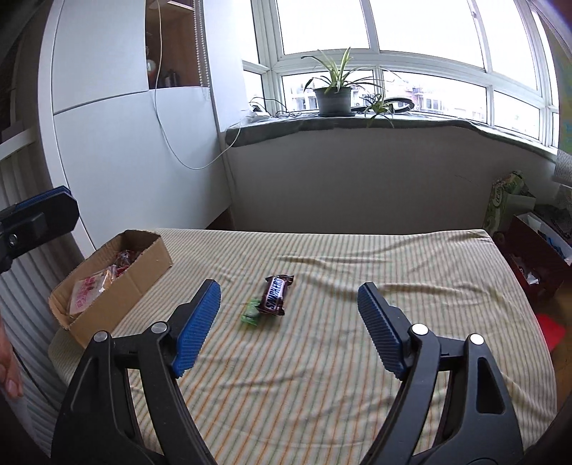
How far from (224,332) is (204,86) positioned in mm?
836

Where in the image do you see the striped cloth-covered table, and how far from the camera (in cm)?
(357, 357), 19.5 cm

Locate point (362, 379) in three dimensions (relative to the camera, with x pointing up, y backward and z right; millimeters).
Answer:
(-152, -171, 75)

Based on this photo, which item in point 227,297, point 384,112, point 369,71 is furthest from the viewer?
point 369,71

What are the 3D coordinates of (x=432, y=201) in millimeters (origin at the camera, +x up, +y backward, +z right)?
(89, -679, 531)

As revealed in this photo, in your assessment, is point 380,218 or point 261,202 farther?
point 261,202

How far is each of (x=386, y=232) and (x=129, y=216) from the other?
0.85 metres

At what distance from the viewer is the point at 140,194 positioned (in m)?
0.49

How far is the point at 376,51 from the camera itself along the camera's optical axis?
991 millimetres

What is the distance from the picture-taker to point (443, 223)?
0.70 m

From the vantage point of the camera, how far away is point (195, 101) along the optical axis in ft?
2.12

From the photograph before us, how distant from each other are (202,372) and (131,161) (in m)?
0.52

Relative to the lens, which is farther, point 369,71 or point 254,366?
point 369,71

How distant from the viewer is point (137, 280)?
295 millimetres

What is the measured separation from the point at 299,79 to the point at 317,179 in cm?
96.7

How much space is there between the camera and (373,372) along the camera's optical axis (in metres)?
0.17

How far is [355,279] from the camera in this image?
29.9 cm

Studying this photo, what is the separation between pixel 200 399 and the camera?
0.534 ft
